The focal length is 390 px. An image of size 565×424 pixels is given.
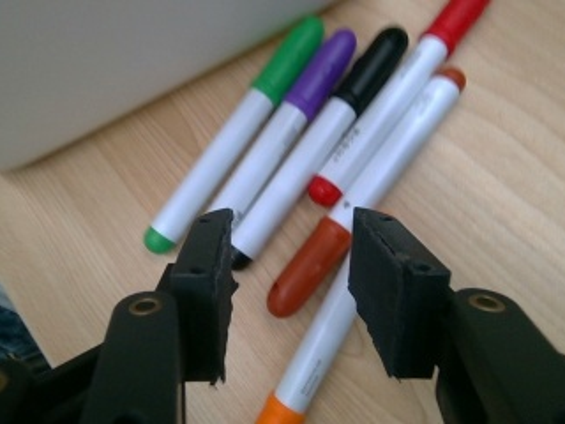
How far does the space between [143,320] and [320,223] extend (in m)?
0.108

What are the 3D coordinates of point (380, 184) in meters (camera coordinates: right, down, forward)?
(0.041, -0.012, 0.166)

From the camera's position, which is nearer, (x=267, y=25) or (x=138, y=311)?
(x=138, y=311)

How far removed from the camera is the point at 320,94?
17.5 cm

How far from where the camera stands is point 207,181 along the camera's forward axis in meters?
0.173

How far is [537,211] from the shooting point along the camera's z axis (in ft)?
0.562

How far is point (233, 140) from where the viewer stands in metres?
0.175

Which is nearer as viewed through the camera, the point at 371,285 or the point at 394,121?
the point at 371,285

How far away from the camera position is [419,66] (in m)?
0.173

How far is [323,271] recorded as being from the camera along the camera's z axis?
16.1 centimetres

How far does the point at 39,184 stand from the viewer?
19.1 cm

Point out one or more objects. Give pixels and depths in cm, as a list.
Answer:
- brownish-red cap (309, 265): 16.0 cm
- orange-tipped marker (327, 341): 15.5 cm

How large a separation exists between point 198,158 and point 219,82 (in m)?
0.041

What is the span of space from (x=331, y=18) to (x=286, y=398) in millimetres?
180

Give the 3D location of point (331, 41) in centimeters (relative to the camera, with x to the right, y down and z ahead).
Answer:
(2.2, -7.9, 17.8)

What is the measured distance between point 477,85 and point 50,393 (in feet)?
0.653

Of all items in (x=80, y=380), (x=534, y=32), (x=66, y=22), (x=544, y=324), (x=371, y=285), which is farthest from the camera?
(x=534, y=32)

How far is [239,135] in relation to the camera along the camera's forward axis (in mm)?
175
